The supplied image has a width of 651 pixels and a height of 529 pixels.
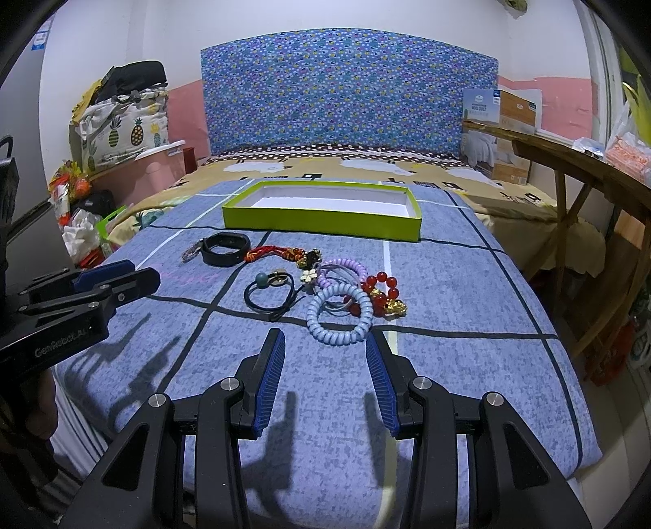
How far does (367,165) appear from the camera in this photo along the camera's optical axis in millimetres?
1070

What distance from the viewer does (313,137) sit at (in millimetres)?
1399

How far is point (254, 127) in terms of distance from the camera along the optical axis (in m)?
1.366

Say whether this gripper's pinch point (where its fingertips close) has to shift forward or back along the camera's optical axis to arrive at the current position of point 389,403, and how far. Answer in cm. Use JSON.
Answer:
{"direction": "back", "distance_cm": 5.5}

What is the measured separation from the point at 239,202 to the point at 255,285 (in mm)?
202

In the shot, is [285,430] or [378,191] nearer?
[285,430]

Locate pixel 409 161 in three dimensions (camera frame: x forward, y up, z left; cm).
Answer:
(121.0, 60.7, -46.6)

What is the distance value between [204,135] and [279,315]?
1702mm

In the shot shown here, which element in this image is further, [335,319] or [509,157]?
[509,157]

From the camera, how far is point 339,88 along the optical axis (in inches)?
47.35

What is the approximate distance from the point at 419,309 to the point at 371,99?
1.495 meters

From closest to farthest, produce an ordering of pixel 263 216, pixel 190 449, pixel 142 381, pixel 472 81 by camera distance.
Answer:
pixel 190 449 < pixel 142 381 < pixel 263 216 < pixel 472 81

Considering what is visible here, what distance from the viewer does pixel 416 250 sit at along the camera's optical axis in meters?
0.293

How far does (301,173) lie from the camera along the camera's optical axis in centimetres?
90.4

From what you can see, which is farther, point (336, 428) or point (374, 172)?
point (374, 172)

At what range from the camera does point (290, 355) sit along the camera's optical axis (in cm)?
17.1

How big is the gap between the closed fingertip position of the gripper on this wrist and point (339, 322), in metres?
0.072

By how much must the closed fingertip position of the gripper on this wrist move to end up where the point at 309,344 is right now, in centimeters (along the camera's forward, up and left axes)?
(5.0, -1.6, 1.1)

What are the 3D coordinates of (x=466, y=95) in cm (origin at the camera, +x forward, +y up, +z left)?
(105.1, 108.4, -87.4)

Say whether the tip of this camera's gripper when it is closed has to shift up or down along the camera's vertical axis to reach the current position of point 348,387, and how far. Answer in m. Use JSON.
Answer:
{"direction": "down", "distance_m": 0.038}

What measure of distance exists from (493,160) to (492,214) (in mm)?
694

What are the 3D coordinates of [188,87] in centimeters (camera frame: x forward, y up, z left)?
(116.5, 126.2, 92.2)

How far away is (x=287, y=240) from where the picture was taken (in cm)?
30.7

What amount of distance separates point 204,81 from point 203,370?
181.7 centimetres

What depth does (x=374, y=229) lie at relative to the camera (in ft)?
1.016

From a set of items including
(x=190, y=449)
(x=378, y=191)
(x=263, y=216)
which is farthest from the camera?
(x=378, y=191)

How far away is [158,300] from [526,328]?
1.200ft
